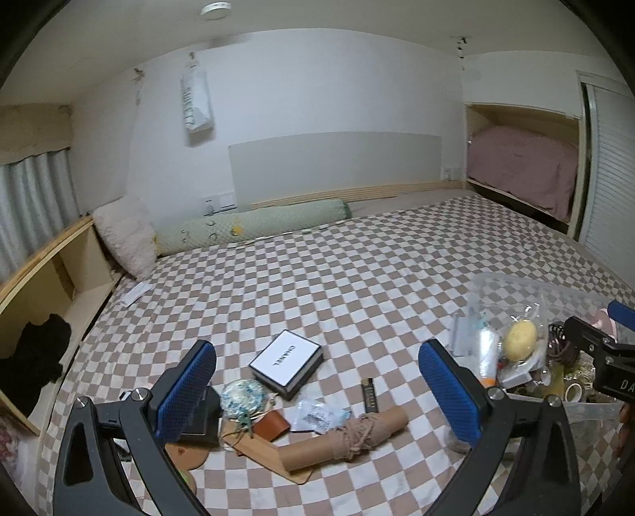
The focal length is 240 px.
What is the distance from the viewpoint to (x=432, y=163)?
1.216m

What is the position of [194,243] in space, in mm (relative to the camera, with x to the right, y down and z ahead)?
(-521, -123, 962)

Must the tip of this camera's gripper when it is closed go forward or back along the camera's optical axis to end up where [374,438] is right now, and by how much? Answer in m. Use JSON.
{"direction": "forward", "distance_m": 0.159}

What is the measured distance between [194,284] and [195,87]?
2.632 feet

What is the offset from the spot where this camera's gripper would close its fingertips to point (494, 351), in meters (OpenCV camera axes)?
(0.238, 0.070, 0.115)

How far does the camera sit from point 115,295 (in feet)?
2.266

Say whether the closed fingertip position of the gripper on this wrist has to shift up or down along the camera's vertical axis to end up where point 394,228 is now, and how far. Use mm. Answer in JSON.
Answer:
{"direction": "up", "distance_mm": 215}

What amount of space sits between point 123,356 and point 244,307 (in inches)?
14.93

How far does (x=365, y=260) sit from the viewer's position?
2.606ft

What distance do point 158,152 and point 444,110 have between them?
5.076 ft

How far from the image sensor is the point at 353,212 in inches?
46.62

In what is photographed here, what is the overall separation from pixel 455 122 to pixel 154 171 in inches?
65.95

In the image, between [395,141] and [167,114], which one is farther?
[395,141]

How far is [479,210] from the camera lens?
102.8 centimetres

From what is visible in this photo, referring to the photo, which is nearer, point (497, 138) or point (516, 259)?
point (516, 259)

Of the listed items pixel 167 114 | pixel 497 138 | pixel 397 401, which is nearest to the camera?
pixel 397 401

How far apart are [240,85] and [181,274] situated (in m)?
0.842

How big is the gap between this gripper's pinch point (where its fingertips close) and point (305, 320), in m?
0.459

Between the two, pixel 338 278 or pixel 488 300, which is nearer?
pixel 488 300

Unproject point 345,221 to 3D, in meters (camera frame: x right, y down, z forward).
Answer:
(0.138, -0.227, 1.076)

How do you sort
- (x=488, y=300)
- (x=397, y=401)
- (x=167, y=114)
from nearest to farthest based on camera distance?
(x=488, y=300), (x=397, y=401), (x=167, y=114)

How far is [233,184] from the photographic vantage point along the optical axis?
1.031m

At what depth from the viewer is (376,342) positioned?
50.1 centimetres

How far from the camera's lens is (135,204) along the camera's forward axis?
86.5cm

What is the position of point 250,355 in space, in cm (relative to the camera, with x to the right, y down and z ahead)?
(-14.3, 18.4, 50.7)

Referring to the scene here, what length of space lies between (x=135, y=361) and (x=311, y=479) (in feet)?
1.624

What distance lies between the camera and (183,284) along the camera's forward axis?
75.8cm
